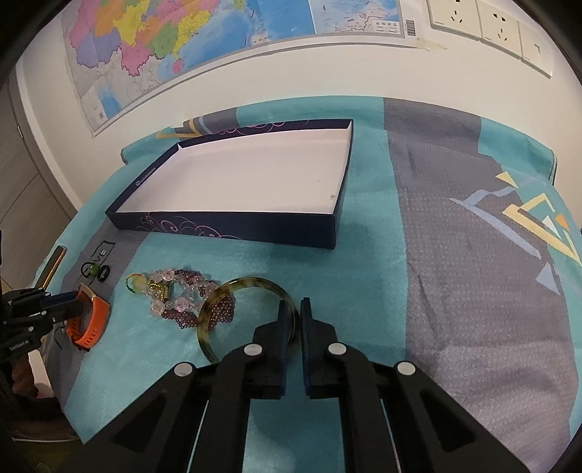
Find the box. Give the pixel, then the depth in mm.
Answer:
[226, 222], 163 mm

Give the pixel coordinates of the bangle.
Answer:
[233,287]

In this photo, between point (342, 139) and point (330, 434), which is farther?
point (342, 139)

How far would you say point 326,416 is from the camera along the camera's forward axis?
88 mm

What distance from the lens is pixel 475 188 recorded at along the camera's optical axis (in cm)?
16.5

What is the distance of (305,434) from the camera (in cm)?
8.3

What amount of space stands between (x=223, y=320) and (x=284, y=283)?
0.05 meters

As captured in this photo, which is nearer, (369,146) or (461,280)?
(461,280)

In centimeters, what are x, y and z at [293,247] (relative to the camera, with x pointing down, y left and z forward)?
(-0.3, -0.1, 16.2)

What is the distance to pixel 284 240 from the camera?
0.16 metres

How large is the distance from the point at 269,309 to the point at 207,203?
144 mm

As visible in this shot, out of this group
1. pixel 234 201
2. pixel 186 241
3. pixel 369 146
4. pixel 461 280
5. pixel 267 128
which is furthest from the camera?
pixel 267 128

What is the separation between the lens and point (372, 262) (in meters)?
0.14

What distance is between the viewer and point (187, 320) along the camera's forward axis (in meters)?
0.14

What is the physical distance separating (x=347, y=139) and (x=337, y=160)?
54mm

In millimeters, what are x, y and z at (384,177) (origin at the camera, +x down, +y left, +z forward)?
(-72, -90, 196)

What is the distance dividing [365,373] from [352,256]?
0.313ft

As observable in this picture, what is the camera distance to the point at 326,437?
0.08 metres

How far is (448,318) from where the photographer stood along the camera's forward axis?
4.09 inches
